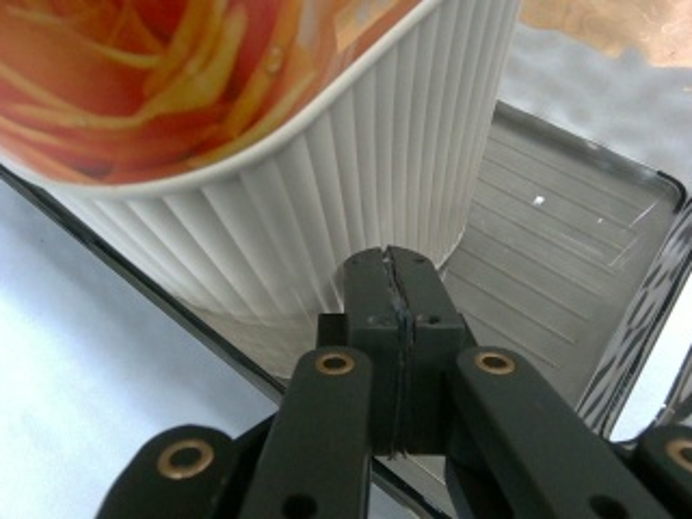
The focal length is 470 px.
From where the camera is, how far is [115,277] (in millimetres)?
184

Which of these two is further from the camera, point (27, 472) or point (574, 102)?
point (574, 102)

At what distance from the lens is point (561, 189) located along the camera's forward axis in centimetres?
18.1

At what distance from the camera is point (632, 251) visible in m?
0.168

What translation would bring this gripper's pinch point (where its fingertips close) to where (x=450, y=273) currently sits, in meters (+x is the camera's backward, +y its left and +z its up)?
(-0.059, -0.030, 0.001)

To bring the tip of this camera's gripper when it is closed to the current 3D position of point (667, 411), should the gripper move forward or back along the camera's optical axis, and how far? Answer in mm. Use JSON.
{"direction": "back", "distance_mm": 20}

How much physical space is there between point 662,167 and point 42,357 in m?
0.243

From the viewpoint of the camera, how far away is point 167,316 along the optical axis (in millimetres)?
175

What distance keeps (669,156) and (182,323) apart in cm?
18.9

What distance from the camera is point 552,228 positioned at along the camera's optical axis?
0.574ft

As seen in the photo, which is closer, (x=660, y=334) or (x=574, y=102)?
(x=660, y=334)

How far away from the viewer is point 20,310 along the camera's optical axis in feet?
0.597

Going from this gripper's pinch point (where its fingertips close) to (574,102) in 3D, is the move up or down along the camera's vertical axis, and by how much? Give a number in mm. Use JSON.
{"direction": "up", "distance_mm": 66}

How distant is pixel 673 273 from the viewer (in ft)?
0.465

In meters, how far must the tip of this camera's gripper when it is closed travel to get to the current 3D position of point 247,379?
0.073

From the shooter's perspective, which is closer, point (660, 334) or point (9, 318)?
point (660, 334)

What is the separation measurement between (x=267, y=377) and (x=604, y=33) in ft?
0.523

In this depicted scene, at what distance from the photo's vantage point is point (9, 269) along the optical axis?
190 millimetres

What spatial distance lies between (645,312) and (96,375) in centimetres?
18.8

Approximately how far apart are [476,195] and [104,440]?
0.160m

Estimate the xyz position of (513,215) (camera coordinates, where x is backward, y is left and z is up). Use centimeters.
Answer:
(-17.9, -6.4, 1.7)

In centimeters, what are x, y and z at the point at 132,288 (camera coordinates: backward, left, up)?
(-18.1, 8.2, -1.1)

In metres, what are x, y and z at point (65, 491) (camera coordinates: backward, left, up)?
(-0.152, 0.092, -0.076)

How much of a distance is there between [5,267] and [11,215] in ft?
0.084

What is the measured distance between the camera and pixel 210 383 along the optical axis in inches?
6.39
